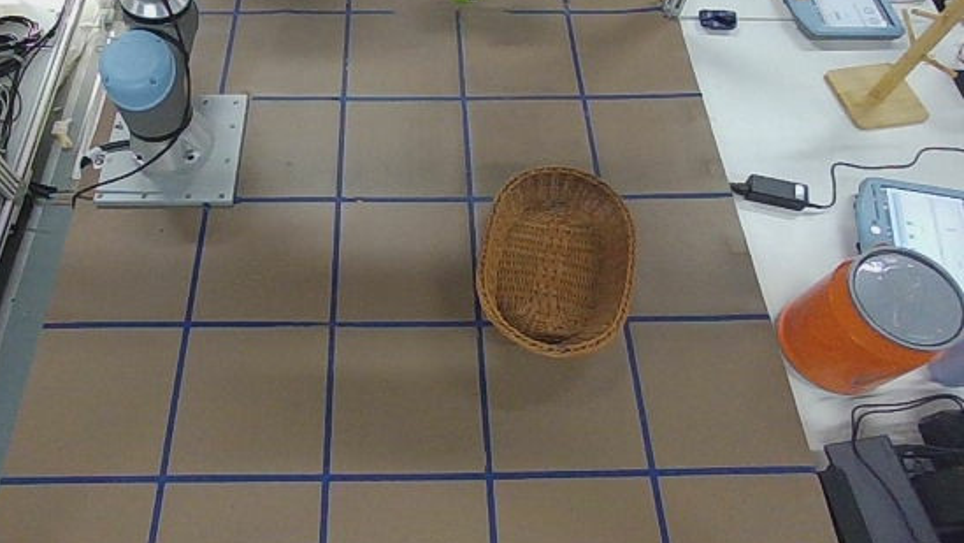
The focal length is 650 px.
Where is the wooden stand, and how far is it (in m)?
(871, 97), 1.374 m
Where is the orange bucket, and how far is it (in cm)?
(871, 318), 92.3 cm
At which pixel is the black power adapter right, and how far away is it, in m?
(761, 188), 1.256 m
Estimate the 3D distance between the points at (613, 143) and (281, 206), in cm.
64.0
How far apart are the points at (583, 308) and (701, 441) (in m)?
0.257
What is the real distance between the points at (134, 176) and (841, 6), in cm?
160.3
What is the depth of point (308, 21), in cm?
140.1
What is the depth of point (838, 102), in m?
1.381
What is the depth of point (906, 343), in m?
0.907
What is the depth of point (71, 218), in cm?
117.2
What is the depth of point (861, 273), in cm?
96.1
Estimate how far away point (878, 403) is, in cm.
106.8
